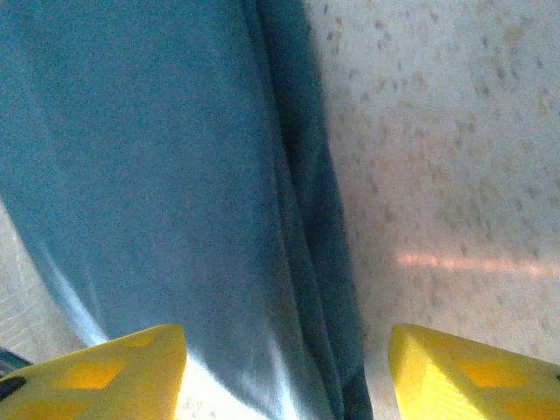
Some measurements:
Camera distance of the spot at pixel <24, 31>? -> Estimated at 15.3 centimeters.
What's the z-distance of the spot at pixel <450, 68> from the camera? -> It's 9.4 centimeters away.
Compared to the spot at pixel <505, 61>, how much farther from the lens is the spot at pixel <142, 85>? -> The spot at pixel <142, 85> is farther by 4.4 centimeters.
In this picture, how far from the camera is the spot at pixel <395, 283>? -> About 13.1 centimeters from the camera.
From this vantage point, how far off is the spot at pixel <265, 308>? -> Estimated at 13.4 centimeters.
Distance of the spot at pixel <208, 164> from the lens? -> It's 12.8 centimeters away.
